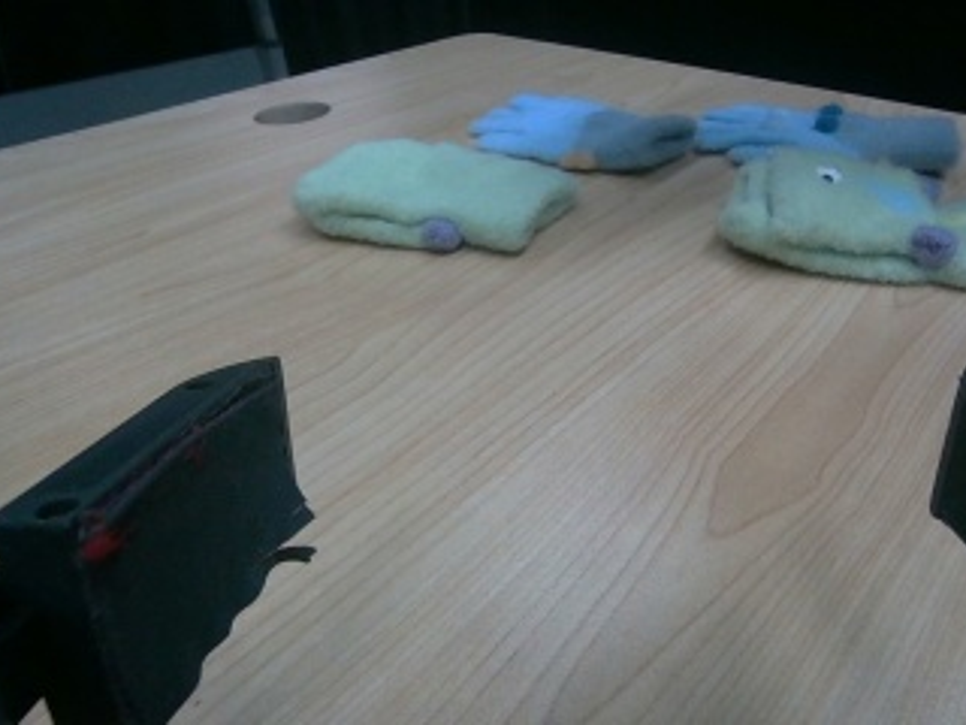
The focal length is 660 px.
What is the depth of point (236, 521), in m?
0.075
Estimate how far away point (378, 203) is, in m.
0.271
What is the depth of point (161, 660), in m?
0.063
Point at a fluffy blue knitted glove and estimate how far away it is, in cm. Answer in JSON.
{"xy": [578, 134], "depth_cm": 35.1}
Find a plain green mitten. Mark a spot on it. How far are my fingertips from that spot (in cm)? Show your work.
Where the fingertips would meet: at (608, 406), depth ≈ 11.4 cm
Plain green mitten: at (418, 194), depth ≈ 27.5 cm
Ahead = object depth − fingertip depth = 27.5 − 11.4 = 16.1 cm
Right of the fingertips ≈ -6.6 cm
Down from the fingertips ≈ -7.8 cm
Straight-line distance = √(ahead² + right² + down²) = √(16.1² + (-6.6)² + (-7.8)²) = 19.1 cm
